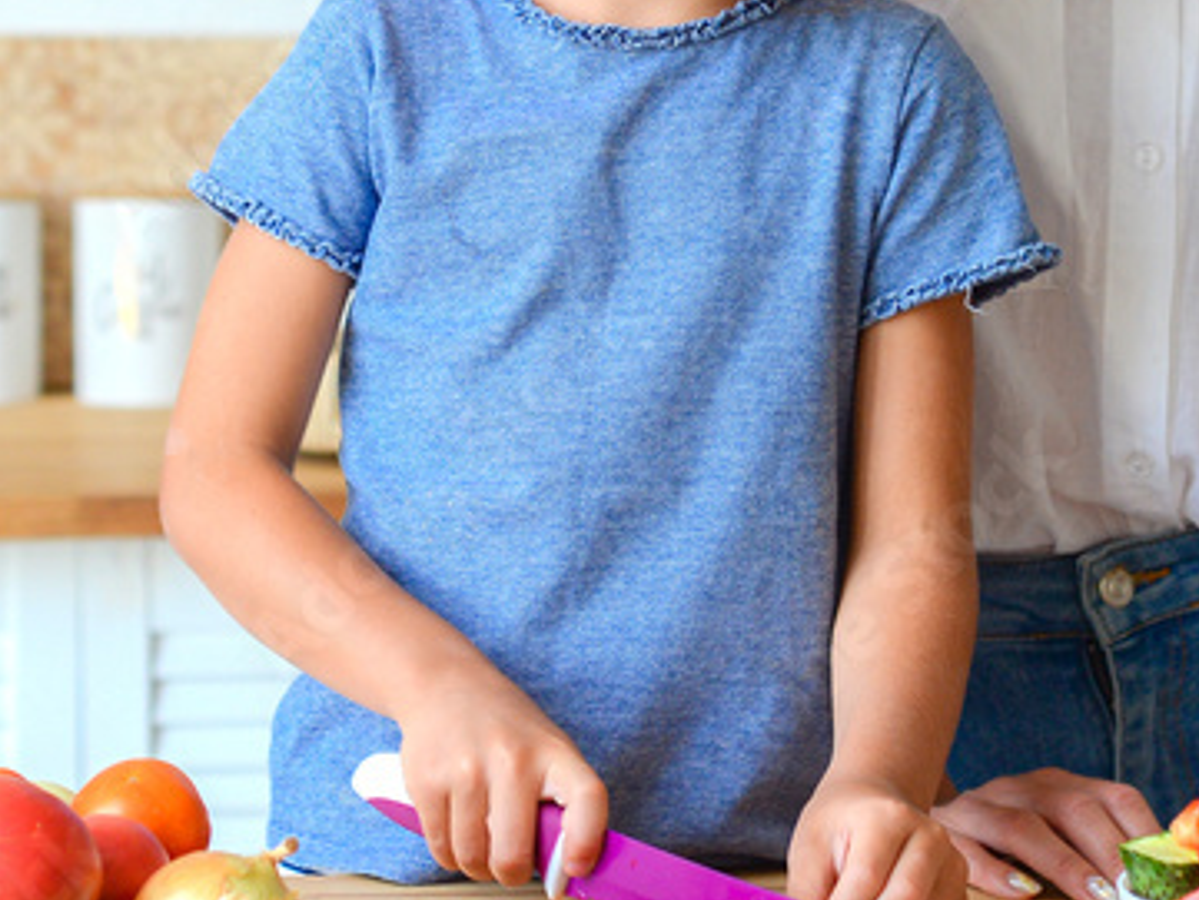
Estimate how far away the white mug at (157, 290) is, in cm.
240.0
